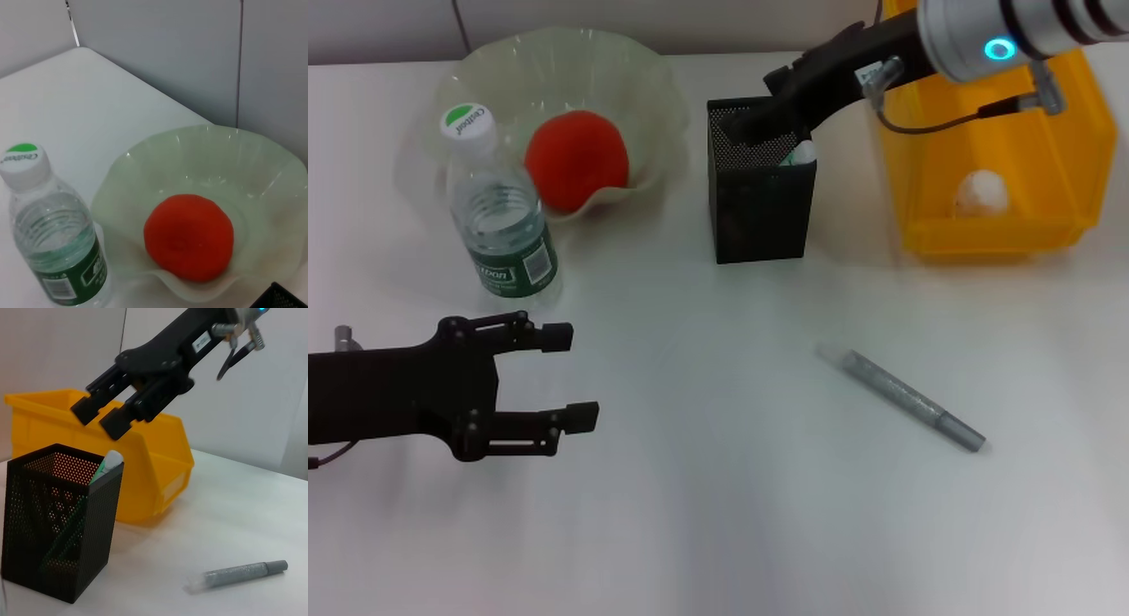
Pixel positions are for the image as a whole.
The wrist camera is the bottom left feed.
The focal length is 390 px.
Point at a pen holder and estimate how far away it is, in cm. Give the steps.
Position in the image: (58, 559)
Edges: (44, 593), (68, 447)
Size in pixels = √((68 − 44)² + (593 − 447)²) = 148 px
Actual size ≈ 13.1 cm
Distance from the camera = focal length × actual size ÷ size in pixels = 390 × 13.1 ÷ 148 = 34.5 cm
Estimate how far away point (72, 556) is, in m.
0.316
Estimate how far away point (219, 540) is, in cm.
48.6
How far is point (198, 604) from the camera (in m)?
0.361
